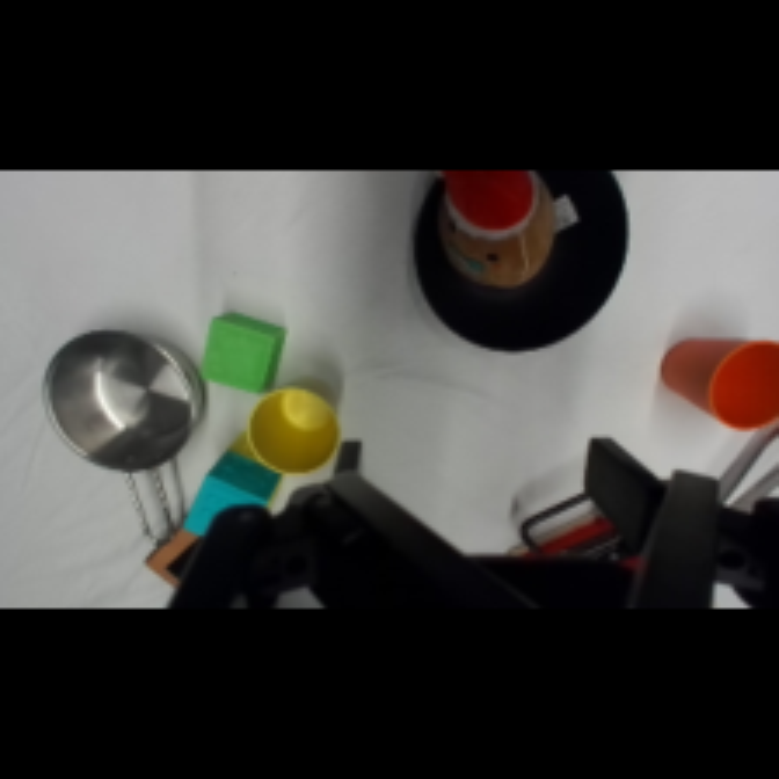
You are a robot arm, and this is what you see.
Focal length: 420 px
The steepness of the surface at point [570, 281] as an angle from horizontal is 54°.
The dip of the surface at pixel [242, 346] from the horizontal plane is 1°.
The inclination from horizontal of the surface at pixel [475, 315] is 38°.
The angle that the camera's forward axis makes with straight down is 13°.
